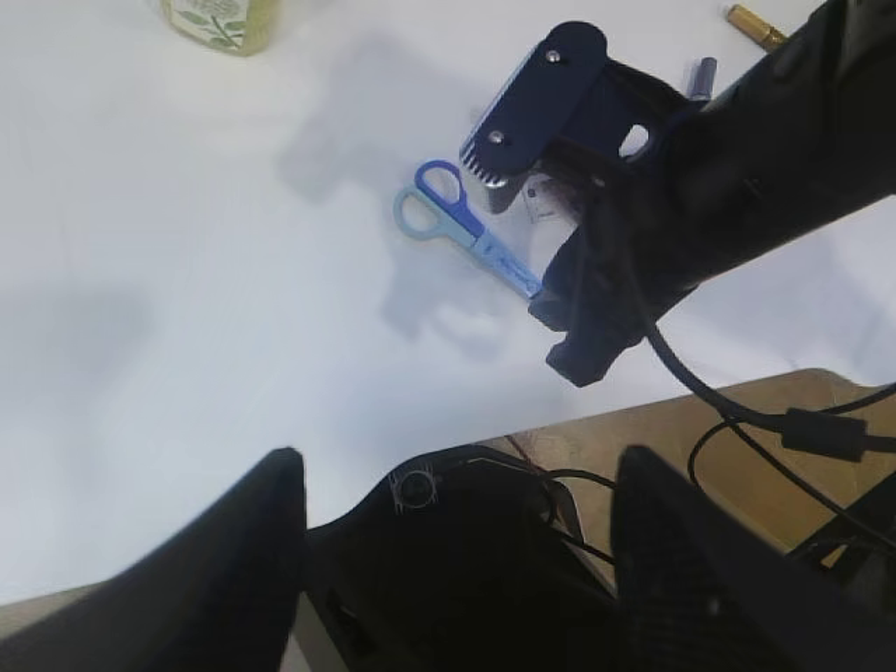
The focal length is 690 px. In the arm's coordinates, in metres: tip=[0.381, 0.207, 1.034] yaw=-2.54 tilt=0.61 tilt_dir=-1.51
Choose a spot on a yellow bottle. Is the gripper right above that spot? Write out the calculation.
Yellow bottle: at (234, 27)
Where the gripper would land: (285, 435)
Gap right in the image ≈ -0.039 m
Gap up in the image ≈ 0.214 m
Image right, in the arm's axes = (cos(yaw), sin(yaw)) = (cos(-2.54), sin(-2.54)) = (-0.824, -0.566)
Image up, in the arm's axes = (-sin(yaw), cos(yaw)) = (0.566, -0.824)
Move = gap right × image right + gap up × image up = -0.039 × (-0.824, -0.566) + 0.214 × (0.566, -0.824) = (0.153, -0.154) m
Goal = tip + move = (0.381, 0.207) + (0.153, -0.154) = (0.534, 0.053) m
Length of the move = √(0.153² + (-0.154)²) = 0.217 m
Lined up (within 0.02 m)? 0.217 ≥ 0.02, so no
